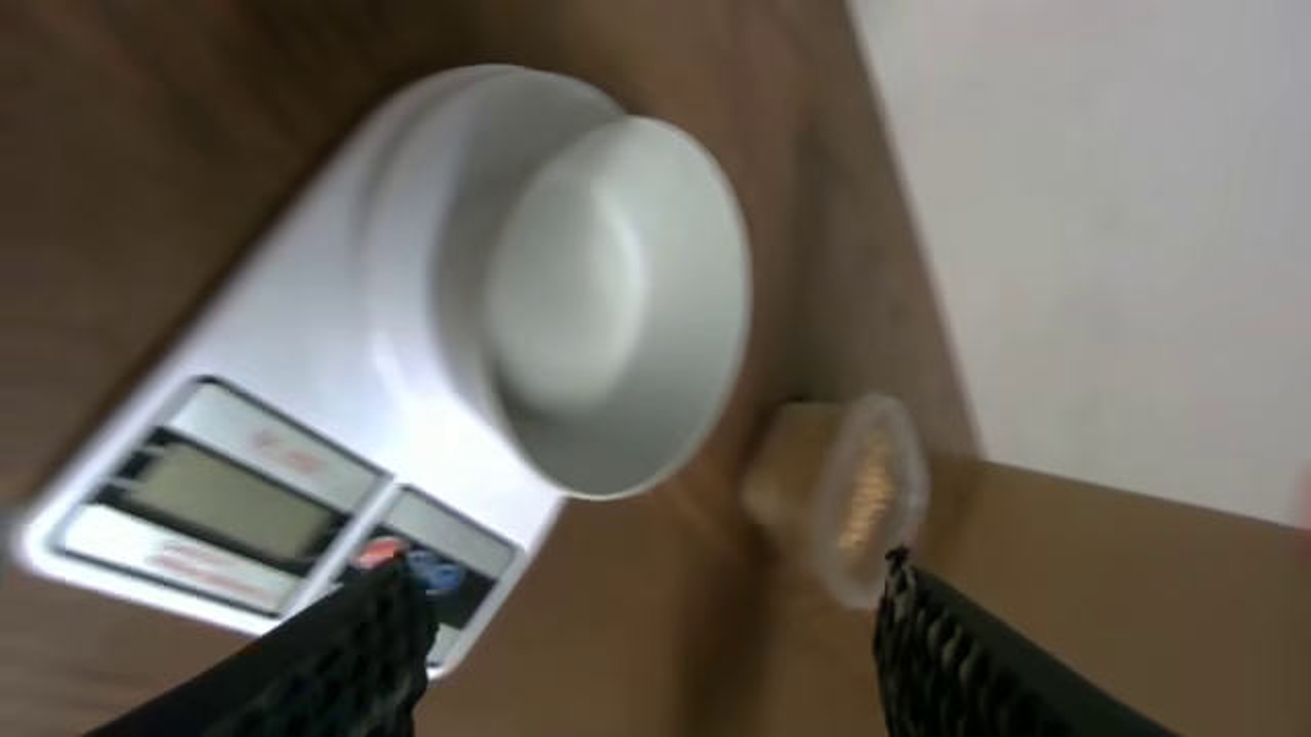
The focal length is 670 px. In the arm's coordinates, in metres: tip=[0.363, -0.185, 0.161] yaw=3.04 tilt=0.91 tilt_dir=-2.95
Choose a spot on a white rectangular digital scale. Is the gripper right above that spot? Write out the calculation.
White rectangular digital scale: at (279, 463)
Spot straight below the gripper: (245, 410)
Gap right in the picture ~ 0.008 m
Gap up in the picture ~ -0.018 m
Picture right, in the arm's axes = (cos(yaw), sin(yaw)) = (cos(3.04), sin(3.04)) = (-0.995, 0.101)
Picture up, in the arm's axes = (-sin(yaw), cos(yaw)) = (-0.101, -0.995)
Move = gap right * picture right + gap up * picture up = 0.008 * (-0.995, 0.101) + (-0.018) * (-0.101, -0.995) = (-0.006, 0.019) m
Target = tip + move = (0.363, -0.185) + (-0.006, 0.019) = (0.357, -0.166) m
Distance to move = sqrt((-0.006)**2 + 0.019**2) = 0.01992 m
Lined up (within 0.02 m)? 0.01992 < 0.02, so yes
